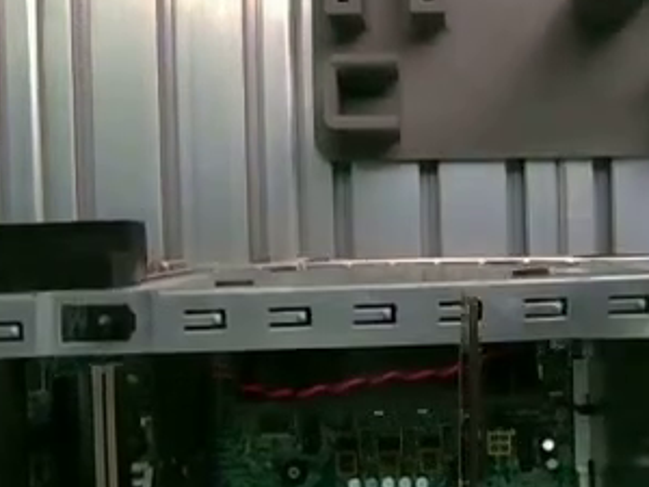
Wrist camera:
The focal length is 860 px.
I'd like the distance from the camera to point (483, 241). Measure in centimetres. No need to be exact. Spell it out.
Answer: Thirty-nine centimetres
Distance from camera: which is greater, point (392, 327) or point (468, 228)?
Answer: Point (468, 228)
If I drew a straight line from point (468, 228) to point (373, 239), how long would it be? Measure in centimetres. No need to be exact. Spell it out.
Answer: Four centimetres
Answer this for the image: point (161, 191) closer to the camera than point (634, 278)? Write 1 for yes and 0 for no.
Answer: 0
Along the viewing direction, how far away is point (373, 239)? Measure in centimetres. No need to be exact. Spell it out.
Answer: Thirty-nine centimetres
